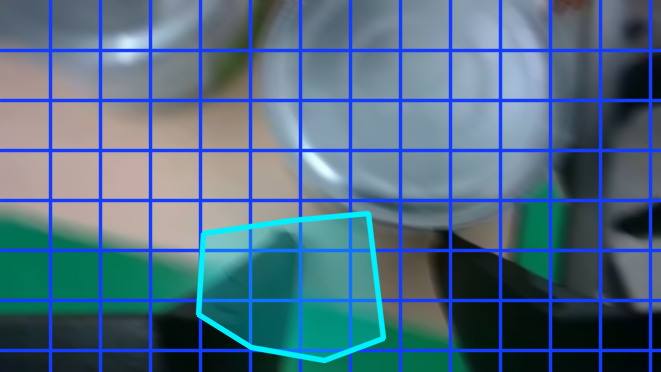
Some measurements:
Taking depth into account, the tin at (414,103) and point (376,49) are 1.8 cm apart.
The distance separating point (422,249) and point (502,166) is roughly 3.9 cm.
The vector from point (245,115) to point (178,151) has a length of 2.6 cm.
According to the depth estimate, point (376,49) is 9.0 cm from the camera.
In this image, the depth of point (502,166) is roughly 8.8 cm.
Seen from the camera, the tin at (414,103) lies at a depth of 8.9 cm.
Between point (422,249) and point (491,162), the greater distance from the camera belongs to point (422,249).
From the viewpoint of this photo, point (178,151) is 11.4 cm away.
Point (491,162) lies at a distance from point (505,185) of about 0.7 cm.
